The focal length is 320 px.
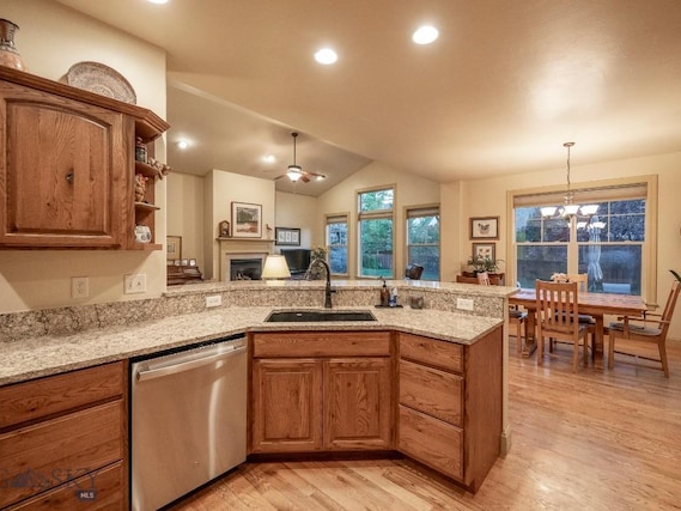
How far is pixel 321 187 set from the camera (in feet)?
26.2

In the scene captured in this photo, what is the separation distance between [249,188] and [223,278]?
1919 millimetres

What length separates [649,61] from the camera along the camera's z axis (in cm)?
215

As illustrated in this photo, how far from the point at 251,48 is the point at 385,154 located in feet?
8.90

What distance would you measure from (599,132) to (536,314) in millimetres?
2085

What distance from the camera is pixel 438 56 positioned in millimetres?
2143

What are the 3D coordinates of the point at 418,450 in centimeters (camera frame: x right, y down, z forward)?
(45, 113, 184)

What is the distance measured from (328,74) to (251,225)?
454 centimetres

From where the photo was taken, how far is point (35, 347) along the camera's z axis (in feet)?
4.74

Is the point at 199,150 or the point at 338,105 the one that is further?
the point at 199,150

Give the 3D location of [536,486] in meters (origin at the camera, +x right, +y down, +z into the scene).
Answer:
(1.10, 1.30, 1.78)

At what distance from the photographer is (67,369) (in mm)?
1240

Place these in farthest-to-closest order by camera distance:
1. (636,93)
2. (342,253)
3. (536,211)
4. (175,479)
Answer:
1. (342,253)
2. (536,211)
3. (636,93)
4. (175,479)

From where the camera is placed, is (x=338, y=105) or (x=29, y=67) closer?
(x=29, y=67)

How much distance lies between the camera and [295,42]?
2017mm

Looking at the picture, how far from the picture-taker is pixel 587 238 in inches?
192

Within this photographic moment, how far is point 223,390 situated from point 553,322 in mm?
3453

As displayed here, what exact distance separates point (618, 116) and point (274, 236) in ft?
19.3

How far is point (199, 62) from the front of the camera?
226cm

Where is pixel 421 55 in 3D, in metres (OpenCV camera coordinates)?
(0.55, -1.35, 2.13)

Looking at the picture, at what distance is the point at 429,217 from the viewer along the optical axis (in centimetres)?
671

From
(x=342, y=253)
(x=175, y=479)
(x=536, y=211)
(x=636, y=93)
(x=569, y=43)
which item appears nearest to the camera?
(x=175, y=479)

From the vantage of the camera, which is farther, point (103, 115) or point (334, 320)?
point (334, 320)
